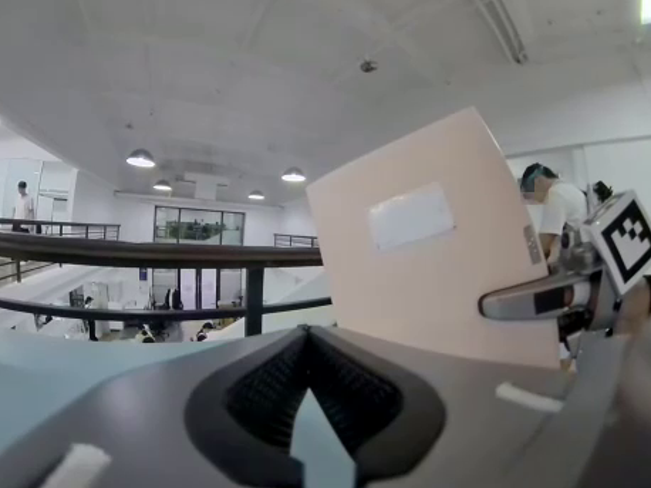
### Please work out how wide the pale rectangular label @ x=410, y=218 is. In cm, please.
5.5 cm.

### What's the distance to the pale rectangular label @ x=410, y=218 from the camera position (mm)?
226 mm.

